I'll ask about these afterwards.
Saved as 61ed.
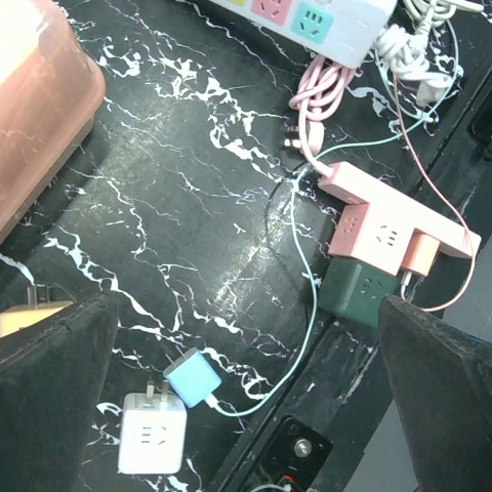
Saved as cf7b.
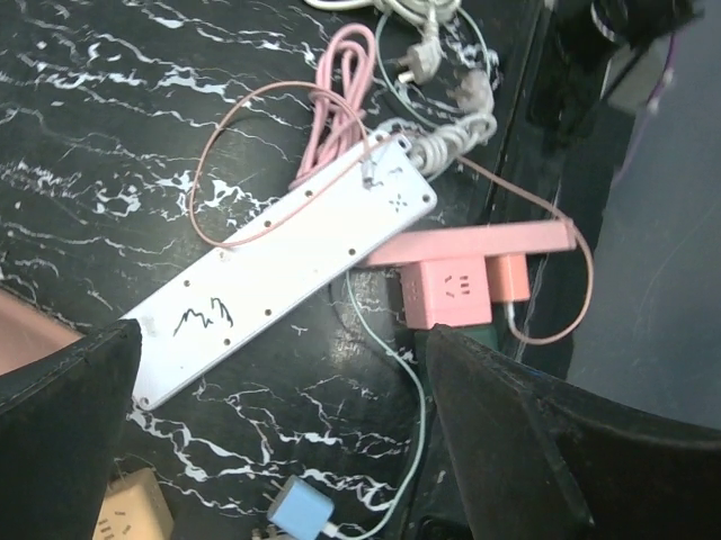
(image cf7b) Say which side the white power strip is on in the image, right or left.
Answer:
left
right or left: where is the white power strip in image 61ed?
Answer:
right
